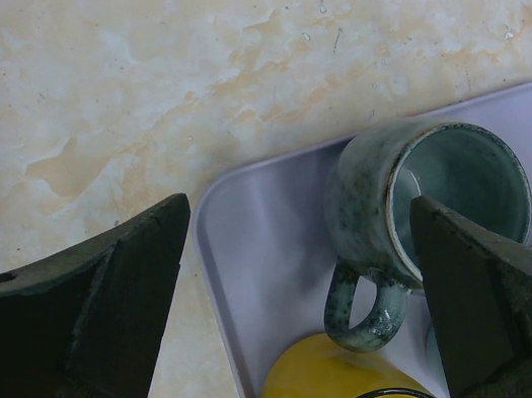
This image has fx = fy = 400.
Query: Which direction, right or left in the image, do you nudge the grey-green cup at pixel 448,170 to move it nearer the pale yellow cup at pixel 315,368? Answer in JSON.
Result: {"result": "left"}
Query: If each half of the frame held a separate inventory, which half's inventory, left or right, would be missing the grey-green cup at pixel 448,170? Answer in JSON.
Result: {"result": "left"}
